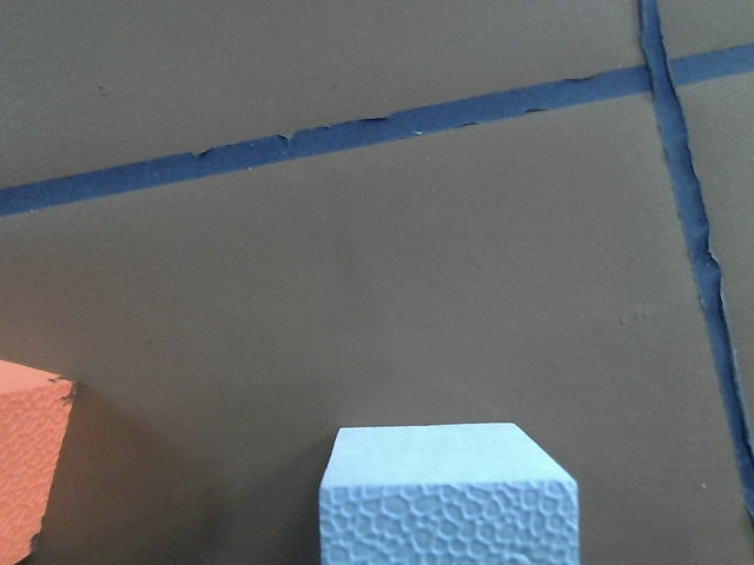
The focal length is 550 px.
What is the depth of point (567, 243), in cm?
19.1
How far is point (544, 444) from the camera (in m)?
0.188
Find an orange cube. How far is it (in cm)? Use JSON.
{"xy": [35, 397], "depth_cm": 16.5}
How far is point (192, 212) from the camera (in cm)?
19.2
